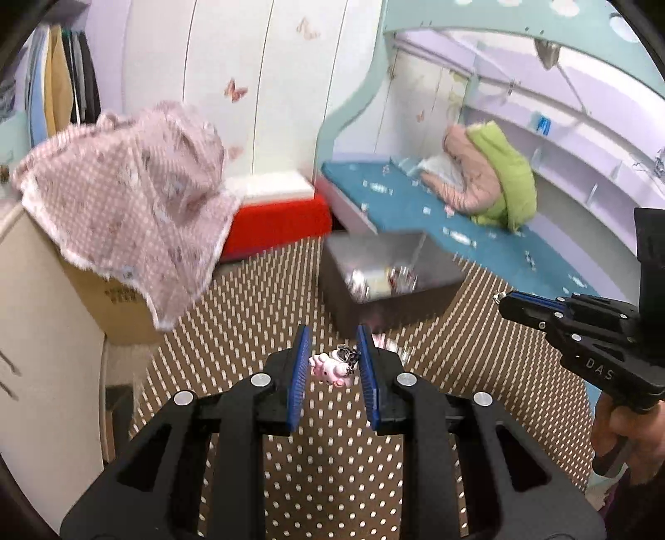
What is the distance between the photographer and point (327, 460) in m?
0.158

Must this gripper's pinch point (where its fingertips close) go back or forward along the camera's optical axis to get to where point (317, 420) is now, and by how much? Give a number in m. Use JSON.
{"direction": "forward", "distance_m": 0.055}

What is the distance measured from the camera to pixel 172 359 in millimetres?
201

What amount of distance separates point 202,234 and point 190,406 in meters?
1.077

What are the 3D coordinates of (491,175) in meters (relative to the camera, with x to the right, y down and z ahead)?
(0.814, -0.470, 1.064)

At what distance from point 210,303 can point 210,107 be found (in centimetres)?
122.8

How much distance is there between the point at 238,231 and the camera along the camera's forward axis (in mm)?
1160

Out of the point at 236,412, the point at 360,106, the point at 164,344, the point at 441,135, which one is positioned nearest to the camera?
the point at 236,412

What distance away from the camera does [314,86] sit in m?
1.139

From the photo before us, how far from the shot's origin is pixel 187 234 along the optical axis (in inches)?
33.83

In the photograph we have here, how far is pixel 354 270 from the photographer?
320mm

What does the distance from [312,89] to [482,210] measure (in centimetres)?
112.3

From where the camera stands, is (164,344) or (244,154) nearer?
(164,344)

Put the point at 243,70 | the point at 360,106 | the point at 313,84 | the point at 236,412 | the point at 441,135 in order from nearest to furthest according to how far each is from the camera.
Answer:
the point at 236,412 → the point at 243,70 → the point at 313,84 → the point at 360,106 → the point at 441,135

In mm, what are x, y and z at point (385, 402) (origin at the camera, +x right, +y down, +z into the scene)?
(16, 42, 70)

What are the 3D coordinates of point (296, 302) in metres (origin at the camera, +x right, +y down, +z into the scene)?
(-0.041, 0.040, 0.285)

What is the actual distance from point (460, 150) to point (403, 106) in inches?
20.45

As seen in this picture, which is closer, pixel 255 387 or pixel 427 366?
pixel 255 387

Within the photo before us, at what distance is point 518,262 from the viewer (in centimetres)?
97.0

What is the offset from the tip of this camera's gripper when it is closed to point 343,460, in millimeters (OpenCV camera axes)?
(9, 119, 29)

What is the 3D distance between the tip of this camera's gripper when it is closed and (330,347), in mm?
124

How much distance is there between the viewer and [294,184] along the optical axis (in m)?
1.289

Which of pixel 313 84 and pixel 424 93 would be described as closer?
pixel 313 84

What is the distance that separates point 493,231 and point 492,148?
0.464 metres

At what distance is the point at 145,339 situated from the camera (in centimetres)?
82.8

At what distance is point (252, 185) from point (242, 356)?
1.178 m

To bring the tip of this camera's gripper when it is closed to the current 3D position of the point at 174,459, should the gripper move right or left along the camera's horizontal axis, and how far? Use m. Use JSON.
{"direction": "left", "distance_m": 0.039}
